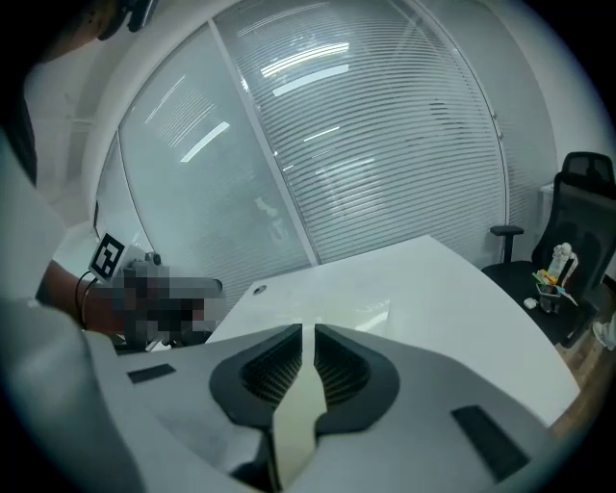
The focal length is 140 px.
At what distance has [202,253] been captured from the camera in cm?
67.6

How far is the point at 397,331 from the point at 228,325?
487 millimetres

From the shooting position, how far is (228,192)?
541mm

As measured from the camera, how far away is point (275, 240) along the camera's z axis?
0.603m

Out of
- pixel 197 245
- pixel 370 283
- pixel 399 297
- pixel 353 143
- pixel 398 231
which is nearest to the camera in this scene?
pixel 399 297

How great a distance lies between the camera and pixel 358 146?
1.412 ft

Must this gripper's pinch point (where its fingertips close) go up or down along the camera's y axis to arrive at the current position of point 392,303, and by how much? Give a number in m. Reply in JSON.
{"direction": "down", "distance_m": 0.069}

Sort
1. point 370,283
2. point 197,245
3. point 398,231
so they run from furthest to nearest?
point 197,245 > point 398,231 > point 370,283

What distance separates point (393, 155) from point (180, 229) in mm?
1042

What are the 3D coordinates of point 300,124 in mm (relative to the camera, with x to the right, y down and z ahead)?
(-27, -437, 425)

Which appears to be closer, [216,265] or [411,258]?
[411,258]

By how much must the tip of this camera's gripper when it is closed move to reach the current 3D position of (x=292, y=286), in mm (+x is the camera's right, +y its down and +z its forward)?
(-52, 87, 409)

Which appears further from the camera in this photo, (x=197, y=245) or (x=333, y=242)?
(x=197, y=245)

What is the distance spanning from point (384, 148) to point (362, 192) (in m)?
0.178

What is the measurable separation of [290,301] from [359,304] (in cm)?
21.4

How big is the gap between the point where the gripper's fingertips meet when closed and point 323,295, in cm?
31.5

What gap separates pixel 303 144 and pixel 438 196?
55.1 centimetres

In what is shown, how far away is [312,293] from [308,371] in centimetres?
24.6

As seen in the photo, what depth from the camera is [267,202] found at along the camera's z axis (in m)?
0.545

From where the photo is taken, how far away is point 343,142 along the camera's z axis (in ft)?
1.417

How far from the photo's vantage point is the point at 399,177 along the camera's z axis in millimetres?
446

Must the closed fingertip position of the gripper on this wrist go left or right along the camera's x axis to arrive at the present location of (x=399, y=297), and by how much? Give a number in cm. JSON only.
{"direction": "right", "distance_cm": 21.2}

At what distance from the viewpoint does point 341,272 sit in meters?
0.480

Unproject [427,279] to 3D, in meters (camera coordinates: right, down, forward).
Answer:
(0.285, 0.076, 0.287)

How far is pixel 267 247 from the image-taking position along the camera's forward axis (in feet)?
2.034

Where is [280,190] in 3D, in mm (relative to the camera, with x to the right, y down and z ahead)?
(-103, -215, 514)

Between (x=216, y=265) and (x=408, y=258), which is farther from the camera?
(x=216, y=265)
